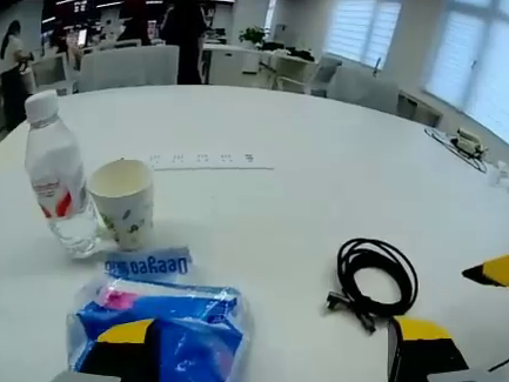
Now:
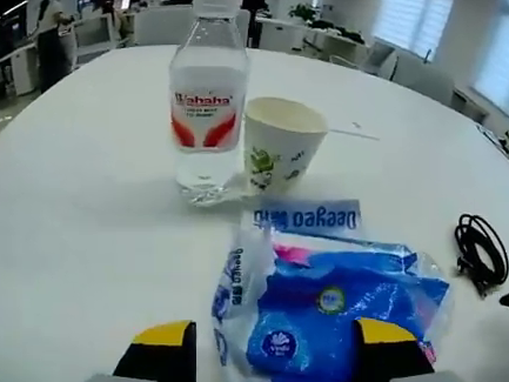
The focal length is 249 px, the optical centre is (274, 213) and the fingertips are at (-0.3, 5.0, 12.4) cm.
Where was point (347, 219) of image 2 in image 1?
[178, 265]
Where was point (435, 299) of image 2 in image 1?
[231, 348]
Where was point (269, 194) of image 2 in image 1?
[123, 245]
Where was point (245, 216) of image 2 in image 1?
[98, 267]
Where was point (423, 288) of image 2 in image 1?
[219, 337]
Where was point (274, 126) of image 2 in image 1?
[99, 195]
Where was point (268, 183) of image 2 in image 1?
[119, 237]
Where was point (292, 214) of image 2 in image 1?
[129, 263]
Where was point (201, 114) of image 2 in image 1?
[48, 195]
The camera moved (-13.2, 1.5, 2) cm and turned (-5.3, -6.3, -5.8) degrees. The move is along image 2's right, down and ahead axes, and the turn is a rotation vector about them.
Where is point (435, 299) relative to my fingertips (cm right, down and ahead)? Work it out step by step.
Same point in image 1: (231, 348)
Lens distortion: too large to triangulate
Depth ~ 13.8 cm
Right of the camera ~ 11.2 cm
Down from the camera ~ 5.9 cm
Offset = (right, down, depth) - fingertips = (11.2, 5.9, 13.8) - (-0.3, 5.0, 12.4) = (11.5, 0.9, 1.4) cm
Between the fingers? no
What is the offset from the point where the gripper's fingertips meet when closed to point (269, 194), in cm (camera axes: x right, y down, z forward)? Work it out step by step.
Same point in image 1: (123, 245)
Lens distortion: too large to triangulate
Depth ~ 23.0 cm
Right of the camera = (x - centre x) * depth / focal length = (269 - 274) * 23.0 / 249 = -0.5 cm
Down from the camera = (y - centre y) * depth / focal length = (194 - 213) * 23.0 / 249 = -1.8 cm
Offset = (right, down, depth) - fingertips = (-0.5, -1.8, 23.0) - (-0.3, 5.0, 12.4) = (-0.2, -6.8, 10.6) cm
Between the fingers? no
